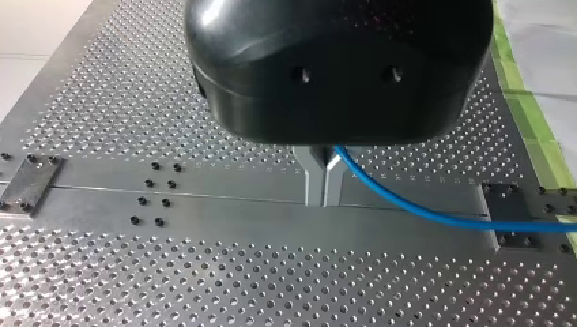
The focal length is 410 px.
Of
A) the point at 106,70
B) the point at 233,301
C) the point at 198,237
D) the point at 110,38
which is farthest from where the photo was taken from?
the point at 110,38

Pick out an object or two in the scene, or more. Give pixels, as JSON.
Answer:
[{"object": "blue cable", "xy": [422, 210]}]

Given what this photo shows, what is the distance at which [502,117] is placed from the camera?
65.6cm

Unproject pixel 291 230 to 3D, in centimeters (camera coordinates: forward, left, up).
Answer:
(51.3, 0.2, -6.8)

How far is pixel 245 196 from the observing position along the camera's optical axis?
21.49 inches

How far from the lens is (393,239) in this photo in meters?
0.509

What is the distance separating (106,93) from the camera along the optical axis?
675 millimetres

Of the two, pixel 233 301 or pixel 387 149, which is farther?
pixel 387 149

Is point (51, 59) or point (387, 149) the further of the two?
point (51, 59)

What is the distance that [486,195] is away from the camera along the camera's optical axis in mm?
550

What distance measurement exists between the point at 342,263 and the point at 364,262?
0.085 ft

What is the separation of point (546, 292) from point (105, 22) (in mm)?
854

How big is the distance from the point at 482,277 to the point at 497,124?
0.907 feet

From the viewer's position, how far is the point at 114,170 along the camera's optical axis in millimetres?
569

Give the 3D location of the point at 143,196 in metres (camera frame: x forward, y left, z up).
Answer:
(0.538, 0.194, -0.027)

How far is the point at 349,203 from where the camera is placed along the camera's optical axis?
54.2 centimetres

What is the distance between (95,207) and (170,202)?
0.306 feet

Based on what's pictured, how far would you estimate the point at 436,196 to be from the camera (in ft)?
1.815
